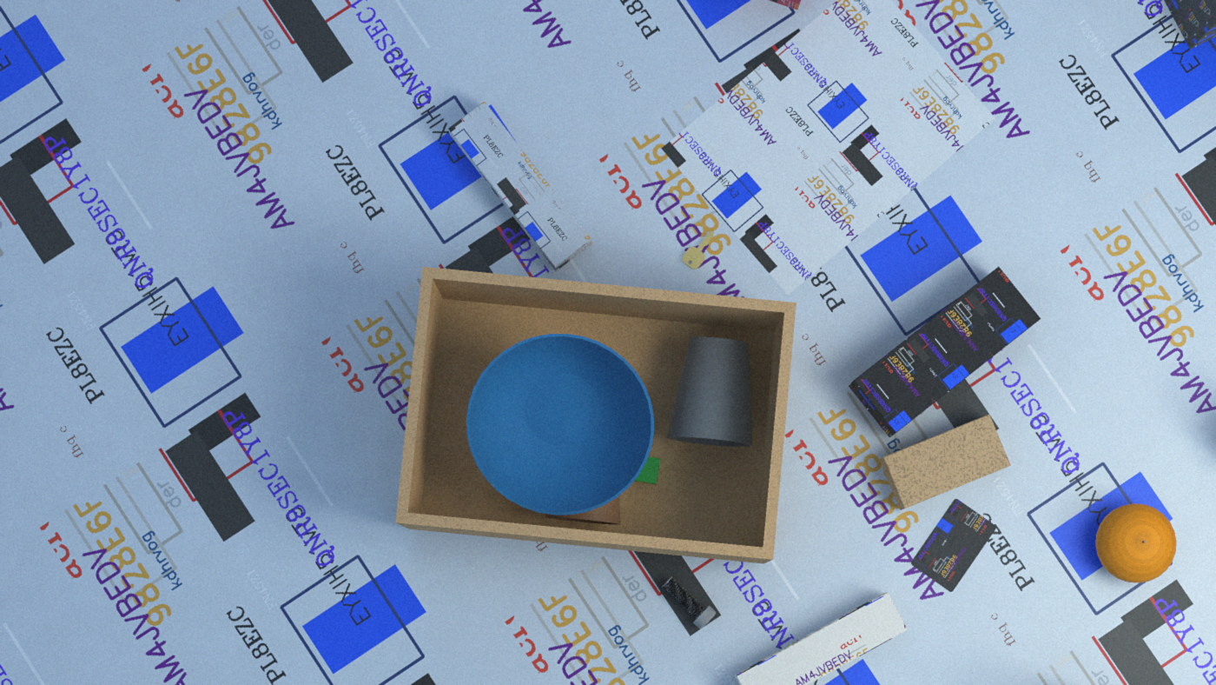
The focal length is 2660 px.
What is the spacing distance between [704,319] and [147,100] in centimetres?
65.2

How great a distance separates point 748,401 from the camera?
2.788m

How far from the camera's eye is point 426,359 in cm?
271.5

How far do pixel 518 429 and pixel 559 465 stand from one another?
5.7 centimetres

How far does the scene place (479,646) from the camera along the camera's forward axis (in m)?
2.827

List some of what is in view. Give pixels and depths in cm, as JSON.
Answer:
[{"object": "card", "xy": [953, 545], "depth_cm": 283.5}]

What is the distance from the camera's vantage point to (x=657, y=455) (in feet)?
9.333

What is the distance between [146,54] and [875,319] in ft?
2.757

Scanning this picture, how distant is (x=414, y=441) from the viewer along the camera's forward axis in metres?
2.680

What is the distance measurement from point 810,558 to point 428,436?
1.402ft

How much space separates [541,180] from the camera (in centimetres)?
284.2

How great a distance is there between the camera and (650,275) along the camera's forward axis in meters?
2.868

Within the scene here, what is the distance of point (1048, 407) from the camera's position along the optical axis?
2.852 meters

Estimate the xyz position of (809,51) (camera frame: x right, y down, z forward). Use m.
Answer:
(0.219, -0.315, 2.894)

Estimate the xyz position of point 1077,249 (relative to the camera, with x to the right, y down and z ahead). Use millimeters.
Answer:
(506, -100, 2870)

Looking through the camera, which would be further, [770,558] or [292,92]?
[292,92]
